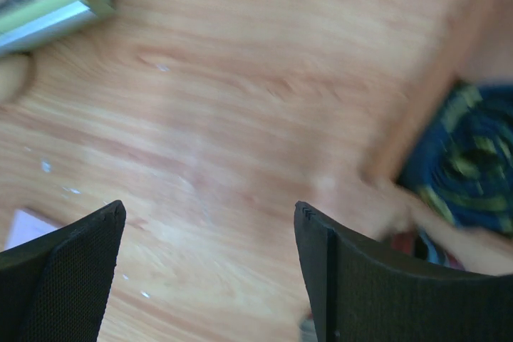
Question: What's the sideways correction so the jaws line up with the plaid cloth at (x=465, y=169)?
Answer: Right 171mm

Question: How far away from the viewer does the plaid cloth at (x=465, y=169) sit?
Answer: Roughly 206mm

